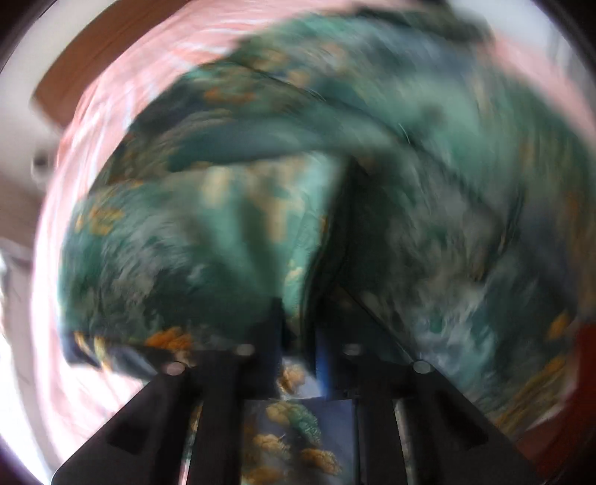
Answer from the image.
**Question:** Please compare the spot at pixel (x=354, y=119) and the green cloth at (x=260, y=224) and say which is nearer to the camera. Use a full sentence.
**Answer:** In the depth comparison of the spot at pixel (x=354, y=119) and the green cloth at (x=260, y=224), the closer one is the green cloth at (x=260, y=224).

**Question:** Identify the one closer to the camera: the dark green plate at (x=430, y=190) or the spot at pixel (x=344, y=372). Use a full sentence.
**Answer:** No dark green plate in view, so I can't say.

